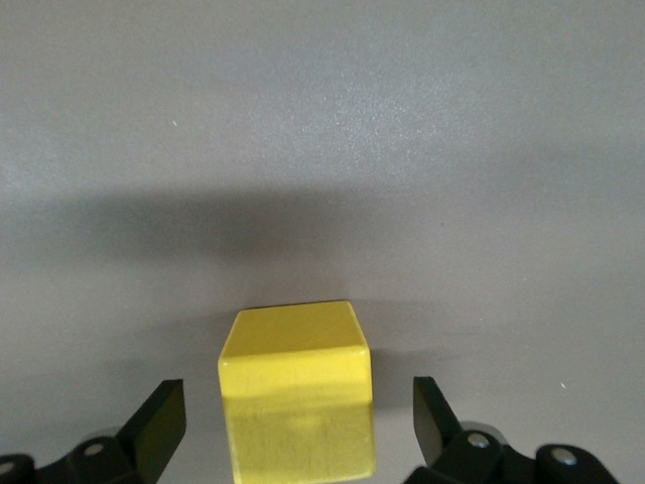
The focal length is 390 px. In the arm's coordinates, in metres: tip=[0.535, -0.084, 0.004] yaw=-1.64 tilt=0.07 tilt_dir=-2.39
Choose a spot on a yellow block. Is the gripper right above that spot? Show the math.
Yellow block: at (294, 402)
Going straight down, the gripper lands at: (299, 385)
Gap right in the picture ≈ -0.001 m
Gap up in the picture ≈ 0.015 m (measured in the arm's xy plane; from this camera angle, the point appears below the landing spot)
Picture right, in the arm's axes = (cos(yaw), sin(yaw)) = (cos(-1.64), sin(-1.64)) = (-0.069, -0.998)
Picture up, in the arm's axes = (-sin(yaw), cos(yaw)) = (0.998, -0.069)
Move = gap right × picture right + gap up × picture up = -0.001 × (-0.069, -0.998) + 0.015 × (0.998, -0.069) = (0.015, 0.000) m
Target = tip + move = (0.535, -0.084) + (0.015, 0.000) = (0.550, -0.084) m
Distance to move = √(0.015² + 0.000²) = 0.015 m
Lined up (within 0.02 m)? 0.015 < 0.02, so yes
